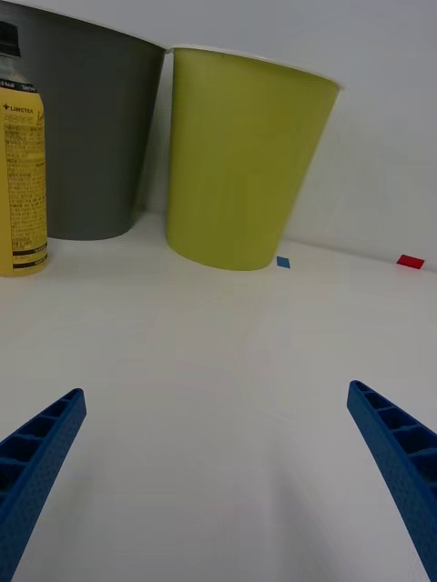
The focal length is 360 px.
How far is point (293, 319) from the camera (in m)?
0.378
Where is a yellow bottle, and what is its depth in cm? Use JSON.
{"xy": [23, 216], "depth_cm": 31.9}
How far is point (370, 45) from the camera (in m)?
0.472
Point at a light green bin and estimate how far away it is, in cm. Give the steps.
Pixel: (240, 148)
Opposite edges: (216, 267), (258, 59)
Size in the image = sqrt((258 - 216)**2 + (267 - 59)**2) = 212 px
Real size ~ 22.6 cm
Depth = focal length * real size / size in the image = 360 * 22.6 / 212 = 38.4 cm
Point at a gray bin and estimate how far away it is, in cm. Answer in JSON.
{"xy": [99, 100], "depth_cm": 36.2}
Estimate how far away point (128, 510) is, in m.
0.177
